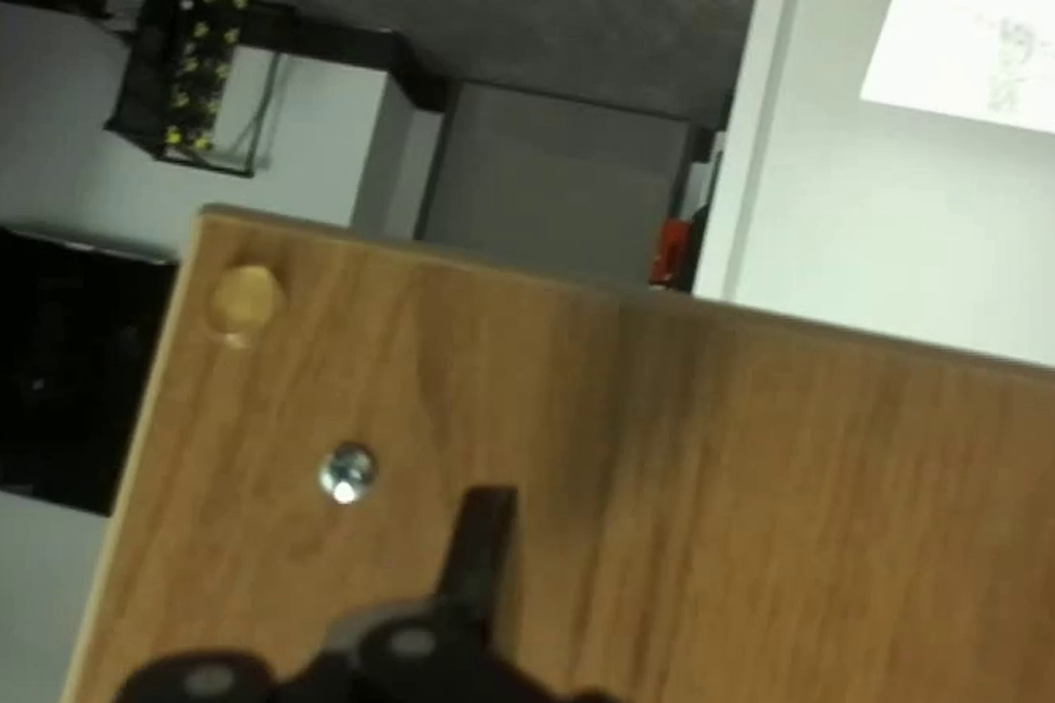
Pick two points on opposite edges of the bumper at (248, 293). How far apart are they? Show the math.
Real span ≈ 1.3 cm
Edge pixels: (219, 335), (268, 267)
Span in pixels = √((268 - 219)² + (335 - 267)²) = 84 px
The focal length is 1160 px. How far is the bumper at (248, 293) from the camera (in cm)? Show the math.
Distance from the camera = focal length · real span / span in pixels = 1160 · 1.3 / 84 = 18.0 cm
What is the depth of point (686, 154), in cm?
439.7
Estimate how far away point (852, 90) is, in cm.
154.1
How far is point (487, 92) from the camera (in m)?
4.469
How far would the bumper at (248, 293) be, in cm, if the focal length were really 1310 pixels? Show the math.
Distance from the camera = focal length · real span / span in pixels = 1310 · 1.3 / 84 = 20.3 cm
